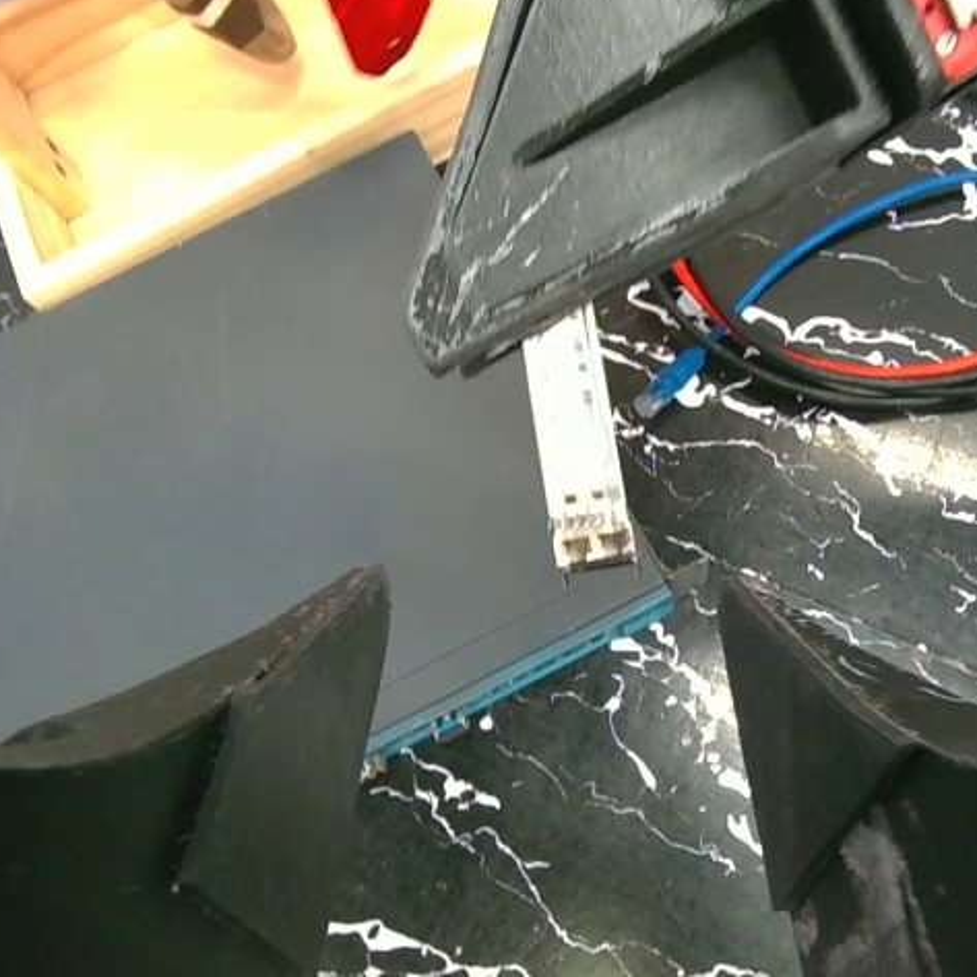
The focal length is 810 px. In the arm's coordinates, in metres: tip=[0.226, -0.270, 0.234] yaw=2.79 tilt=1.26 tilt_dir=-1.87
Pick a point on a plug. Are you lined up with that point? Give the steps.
Plug: at (575, 451)
Where the gripper would land, going straight down: (632, 724)
Gap right in the image ≈ 0.007 m, ignoring height (the point only appears left of the landing spot because of the viewpoint)
Gap up in the image ≈ 0.019 m
Image right, in the arm's axes = (cos(yaw), sin(yaw)) = (cos(2.79), sin(2.79)) = (-0.939, 0.344)
Image up, in the arm's axes = (-sin(yaw), cos(yaw)) = (-0.344, -0.939)
Move = gap right · image right + gap up · image up = 0.007 · (-0.939, 0.344) + 0.019 · (-0.344, -0.939) = (-0.013, -0.015) m
Goal = tip + move = (0.226, -0.270) + (-0.013, -0.015) = (0.213, -0.285) m
Length of the move = √((-0.013)² + (-0.015)²) = 0.01985 m
Lined up (within 0.02 m)? 0.01985 < 0.02, so yes
